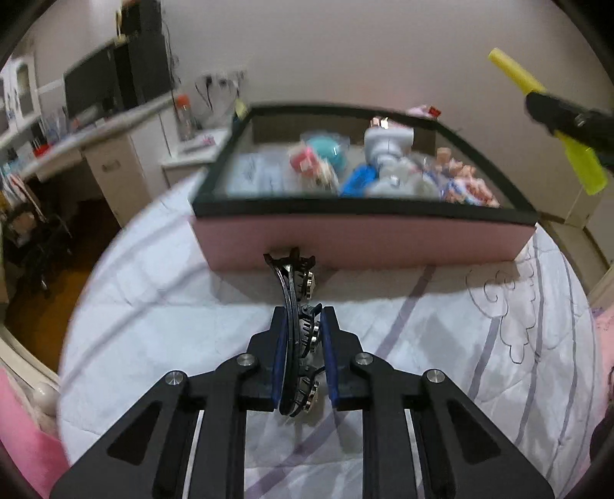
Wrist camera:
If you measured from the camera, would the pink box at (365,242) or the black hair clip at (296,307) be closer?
the black hair clip
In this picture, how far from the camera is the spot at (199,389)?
64 mm
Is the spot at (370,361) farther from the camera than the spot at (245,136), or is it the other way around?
the spot at (245,136)
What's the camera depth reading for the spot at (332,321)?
103 mm
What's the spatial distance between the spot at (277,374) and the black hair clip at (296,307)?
45 mm
